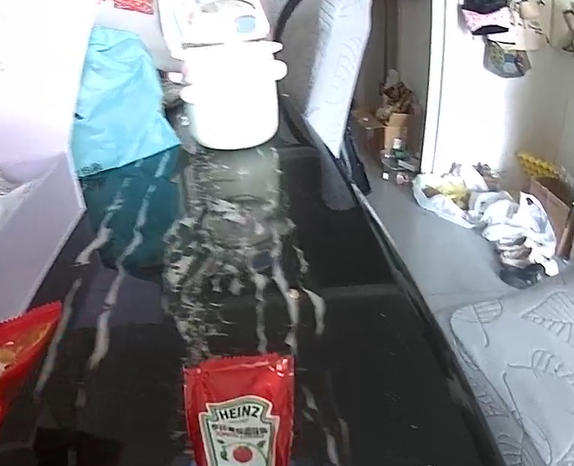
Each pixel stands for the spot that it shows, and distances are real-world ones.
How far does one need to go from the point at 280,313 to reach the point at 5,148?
11.63 inches

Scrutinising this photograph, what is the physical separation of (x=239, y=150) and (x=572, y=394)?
1.799 ft

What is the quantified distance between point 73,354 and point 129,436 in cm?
6.9

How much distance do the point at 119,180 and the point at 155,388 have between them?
0.940 ft

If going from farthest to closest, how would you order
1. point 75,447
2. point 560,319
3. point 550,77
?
1. point 550,77
2. point 560,319
3. point 75,447

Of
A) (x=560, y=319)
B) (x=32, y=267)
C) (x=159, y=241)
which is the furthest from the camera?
(x=560, y=319)

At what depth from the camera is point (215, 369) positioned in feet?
0.455

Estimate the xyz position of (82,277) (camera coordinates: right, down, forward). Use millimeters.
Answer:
(-137, 26, 276)

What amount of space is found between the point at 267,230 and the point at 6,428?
8.48 inches

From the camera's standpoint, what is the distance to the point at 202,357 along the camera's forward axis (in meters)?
0.210

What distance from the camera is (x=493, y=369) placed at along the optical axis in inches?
22.28

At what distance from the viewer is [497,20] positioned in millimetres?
1584

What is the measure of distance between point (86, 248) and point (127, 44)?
282mm

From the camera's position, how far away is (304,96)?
691 millimetres

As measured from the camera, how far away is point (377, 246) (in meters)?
0.302

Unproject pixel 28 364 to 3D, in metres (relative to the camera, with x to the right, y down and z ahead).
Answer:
(-0.097, 0.045, 0.141)

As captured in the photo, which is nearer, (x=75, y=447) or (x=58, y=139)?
(x=75, y=447)

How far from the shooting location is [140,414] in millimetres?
179

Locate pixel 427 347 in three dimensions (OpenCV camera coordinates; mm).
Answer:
(74, 56, 217)

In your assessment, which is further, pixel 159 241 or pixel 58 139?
pixel 58 139

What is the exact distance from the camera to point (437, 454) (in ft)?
0.529

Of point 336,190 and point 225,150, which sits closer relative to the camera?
point 336,190

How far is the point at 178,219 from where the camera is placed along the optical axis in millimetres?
340
